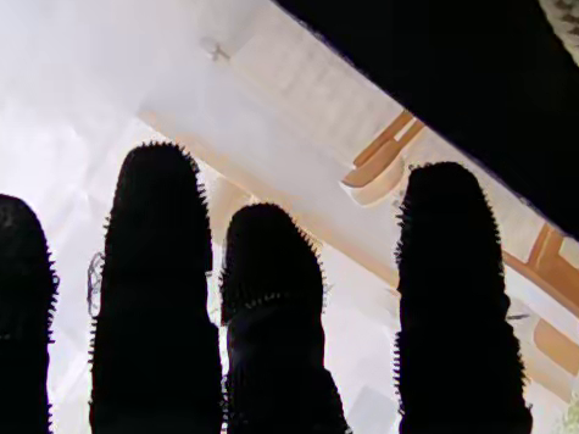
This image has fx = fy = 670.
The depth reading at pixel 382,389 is 47.0cm.
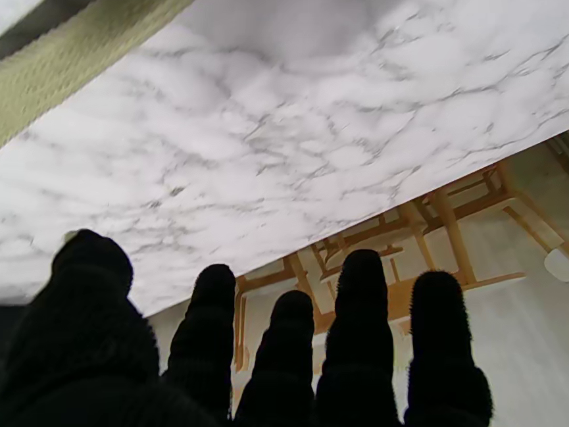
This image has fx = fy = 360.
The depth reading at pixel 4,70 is 13.3cm.
